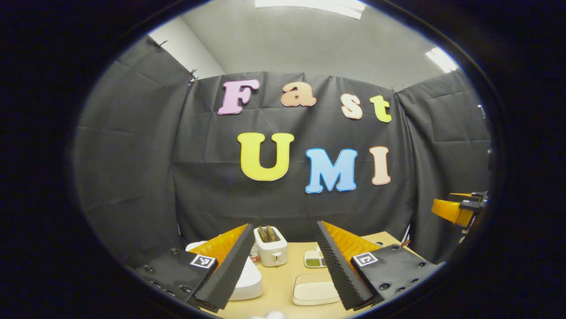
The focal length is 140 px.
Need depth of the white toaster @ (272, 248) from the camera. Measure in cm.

Estimated at 49.7 cm.

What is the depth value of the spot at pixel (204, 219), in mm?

Looks like 739 mm.

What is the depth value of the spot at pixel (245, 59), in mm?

1815 mm from the camera.

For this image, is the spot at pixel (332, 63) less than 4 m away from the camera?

yes

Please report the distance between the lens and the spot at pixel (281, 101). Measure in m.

I'd estimate 0.830 m.

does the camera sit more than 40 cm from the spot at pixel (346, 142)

yes

